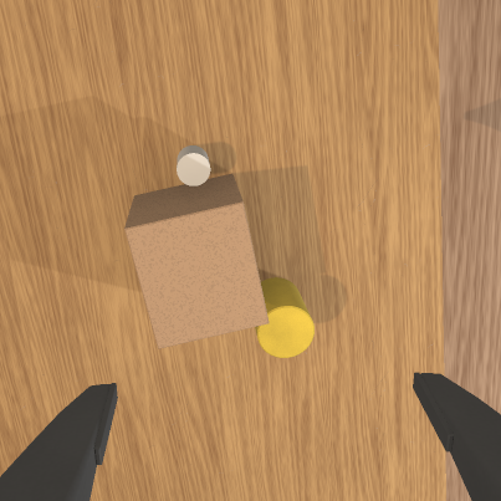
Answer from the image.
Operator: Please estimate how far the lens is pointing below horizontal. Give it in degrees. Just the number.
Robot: 68
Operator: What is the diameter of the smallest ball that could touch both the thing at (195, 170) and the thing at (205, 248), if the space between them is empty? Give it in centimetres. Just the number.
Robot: 0.4
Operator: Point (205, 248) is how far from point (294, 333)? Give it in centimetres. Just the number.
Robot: 10.0
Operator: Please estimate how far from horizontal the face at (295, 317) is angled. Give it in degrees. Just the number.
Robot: 0
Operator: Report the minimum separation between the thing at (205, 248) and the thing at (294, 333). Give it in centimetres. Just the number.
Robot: 0.6
